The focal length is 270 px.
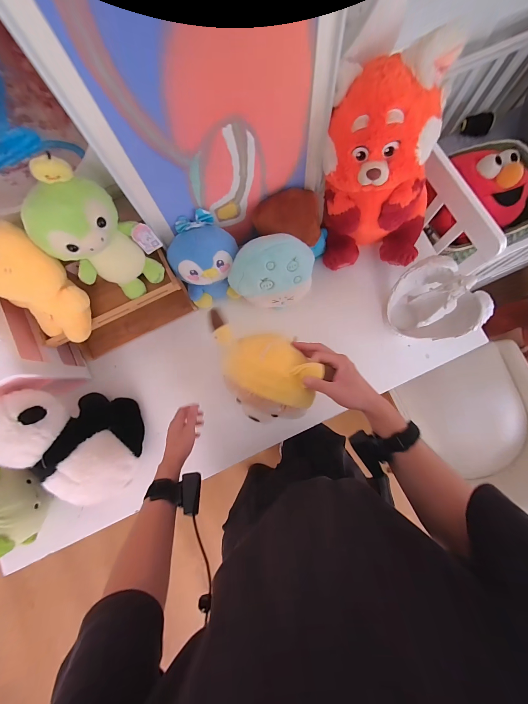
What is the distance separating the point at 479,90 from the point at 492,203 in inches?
22.29

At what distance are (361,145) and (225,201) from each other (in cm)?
28.1

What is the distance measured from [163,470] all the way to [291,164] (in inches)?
26.45

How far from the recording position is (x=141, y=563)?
0.403 m

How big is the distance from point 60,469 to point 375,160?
870 mm

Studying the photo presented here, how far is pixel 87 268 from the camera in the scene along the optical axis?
0.517 m

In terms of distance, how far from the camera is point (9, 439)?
0.510 metres

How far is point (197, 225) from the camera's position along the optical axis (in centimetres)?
58.1

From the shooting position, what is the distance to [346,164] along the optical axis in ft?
1.718

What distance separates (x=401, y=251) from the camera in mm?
674

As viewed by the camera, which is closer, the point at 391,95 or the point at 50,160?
the point at 50,160

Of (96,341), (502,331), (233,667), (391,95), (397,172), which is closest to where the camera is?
(233,667)

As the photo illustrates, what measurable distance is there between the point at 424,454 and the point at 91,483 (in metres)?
0.659

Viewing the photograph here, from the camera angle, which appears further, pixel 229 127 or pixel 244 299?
pixel 244 299

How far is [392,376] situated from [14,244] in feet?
2.856

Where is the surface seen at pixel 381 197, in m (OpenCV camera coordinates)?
(0.255, -0.334, 0.584)

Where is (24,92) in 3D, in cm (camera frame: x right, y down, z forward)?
(-31.9, -34.5, 35.9)

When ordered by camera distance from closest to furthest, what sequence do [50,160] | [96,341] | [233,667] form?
[233,667], [50,160], [96,341]

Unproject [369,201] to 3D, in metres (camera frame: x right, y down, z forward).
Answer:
(0.232, -0.331, 0.591)

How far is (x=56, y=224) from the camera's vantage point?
414 millimetres

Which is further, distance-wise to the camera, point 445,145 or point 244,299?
point 445,145

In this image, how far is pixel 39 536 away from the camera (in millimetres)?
630

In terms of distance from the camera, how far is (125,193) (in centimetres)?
47.3
